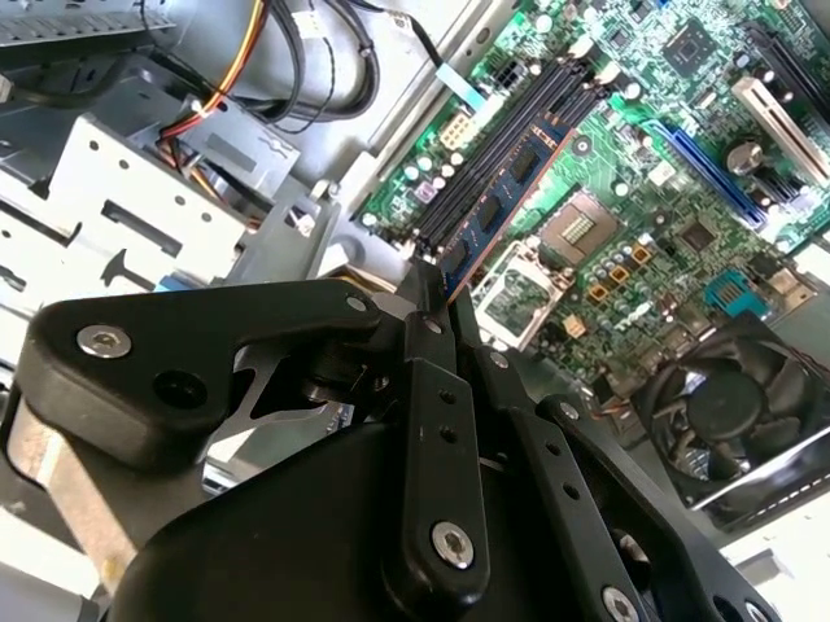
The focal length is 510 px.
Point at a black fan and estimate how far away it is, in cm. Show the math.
Pixel: (733, 403)
Edge pixels: (658, 447), (802, 360)
Span in the image = √((802 - 658)² + (447 - 360)²) = 168 px
True span ≈ 9.0 cm
Distance = focal length × true span / span in the image = 510 × 9.0 / 168 = 27.3 cm
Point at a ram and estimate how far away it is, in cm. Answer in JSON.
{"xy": [509, 188], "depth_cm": 14.0}
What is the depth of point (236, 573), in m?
0.055
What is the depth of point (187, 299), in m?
0.087
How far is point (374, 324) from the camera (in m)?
0.110
